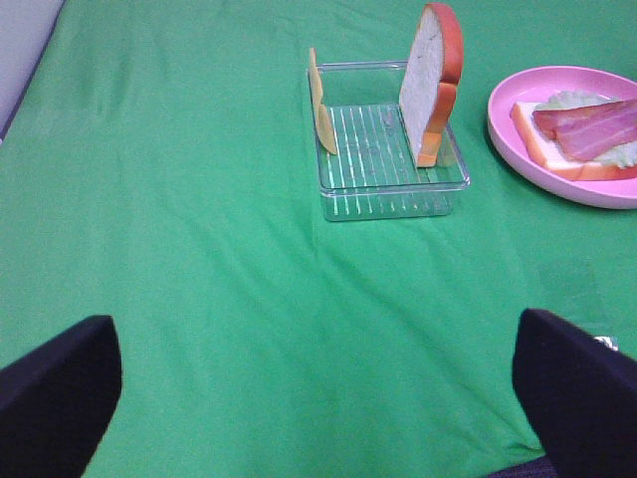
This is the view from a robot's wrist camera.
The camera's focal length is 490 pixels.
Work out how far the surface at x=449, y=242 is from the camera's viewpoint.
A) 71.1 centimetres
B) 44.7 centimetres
B
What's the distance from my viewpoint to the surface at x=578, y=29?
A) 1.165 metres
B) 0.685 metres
B
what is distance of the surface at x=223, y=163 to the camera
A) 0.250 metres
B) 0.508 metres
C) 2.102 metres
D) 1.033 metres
B
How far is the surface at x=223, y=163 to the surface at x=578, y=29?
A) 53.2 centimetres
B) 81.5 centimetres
A
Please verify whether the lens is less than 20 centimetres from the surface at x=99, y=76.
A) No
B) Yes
A
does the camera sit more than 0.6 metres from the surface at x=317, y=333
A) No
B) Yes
A
